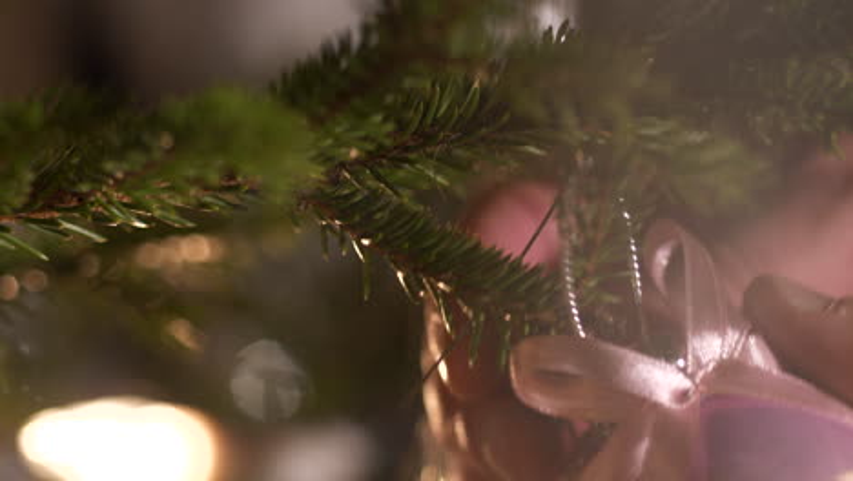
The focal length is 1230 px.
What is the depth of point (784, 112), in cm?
29.6
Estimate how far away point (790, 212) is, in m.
0.284
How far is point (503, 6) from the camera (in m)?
0.353
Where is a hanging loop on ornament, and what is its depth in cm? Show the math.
Position in the image: (569, 263)
Edge pixels: (562, 190), (575, 334)
Size in pixels = √((575 − 562)² + (334 − 190)²) = 145 px
Physical size ≈ 3.5 cm
Depth = focal length × physical size / size in pixels = 1230 × 3.5 / 145 = 29.7 cm
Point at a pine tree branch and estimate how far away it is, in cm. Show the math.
Position in the image: (432, 250)
Edge pixels: (310, 195), (551, 303)
Size in pixels = √((551 − 310)² + (303 − 195)²) = 264 px
Physical size ≈ 6.4 cm
Depth = focal length × physical size / size in pixels = 1230 × 6.4 / 264 = 29.8 cm
